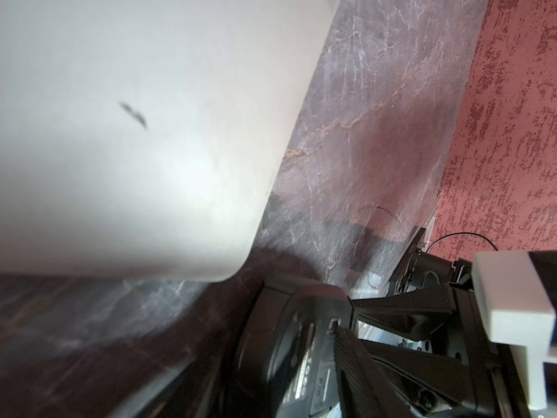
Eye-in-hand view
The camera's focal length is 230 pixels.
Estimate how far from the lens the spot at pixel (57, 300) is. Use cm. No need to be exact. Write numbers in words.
Five centimetres
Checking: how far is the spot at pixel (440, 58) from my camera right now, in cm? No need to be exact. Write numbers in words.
Twenty-seven centimetres
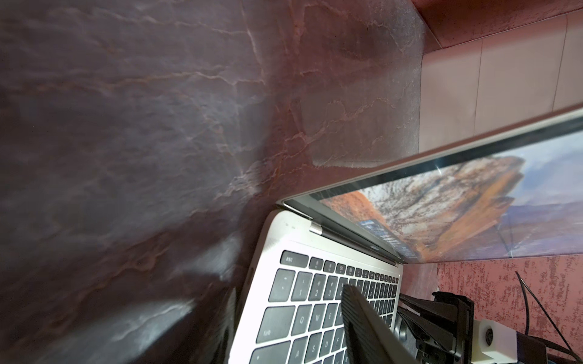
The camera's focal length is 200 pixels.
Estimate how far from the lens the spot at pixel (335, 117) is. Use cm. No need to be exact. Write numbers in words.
Sixteen centimetres
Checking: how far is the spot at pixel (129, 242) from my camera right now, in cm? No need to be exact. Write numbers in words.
Seven centimetres
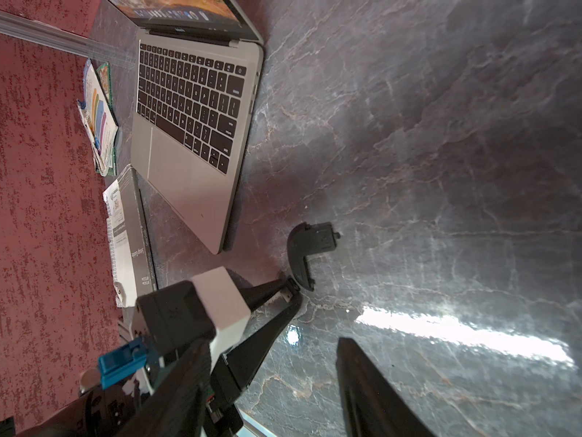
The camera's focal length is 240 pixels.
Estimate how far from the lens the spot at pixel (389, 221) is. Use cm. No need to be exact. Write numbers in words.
Seventeen centimetres
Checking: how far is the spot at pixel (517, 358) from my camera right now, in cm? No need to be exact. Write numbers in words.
Fourteen centimetres
